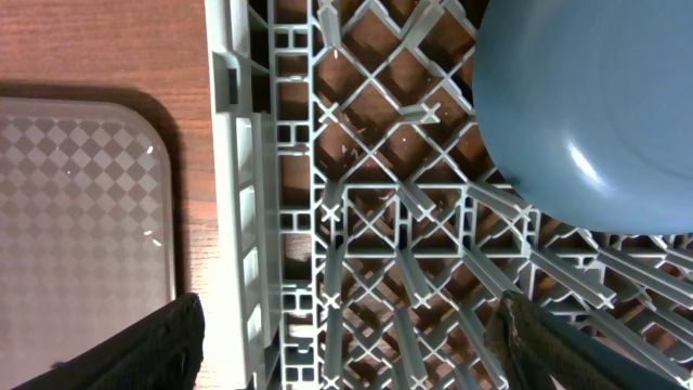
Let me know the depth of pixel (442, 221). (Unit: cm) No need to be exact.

Looks like 27 centimetres.

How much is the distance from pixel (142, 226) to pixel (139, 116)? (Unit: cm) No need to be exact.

The distance is about 9 centimetres.

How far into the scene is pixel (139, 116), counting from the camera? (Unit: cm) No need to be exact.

Close to 27 centimetres.

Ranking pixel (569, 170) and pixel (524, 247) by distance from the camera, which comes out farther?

Farther: pixel (524, 247)

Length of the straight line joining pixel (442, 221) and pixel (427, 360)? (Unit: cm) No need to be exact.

Close to 13 centimetres.

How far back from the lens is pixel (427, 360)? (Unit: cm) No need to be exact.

About 31 centimetres from the camera.

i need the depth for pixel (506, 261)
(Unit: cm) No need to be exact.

It's roughly 28 centimetres from the lens.

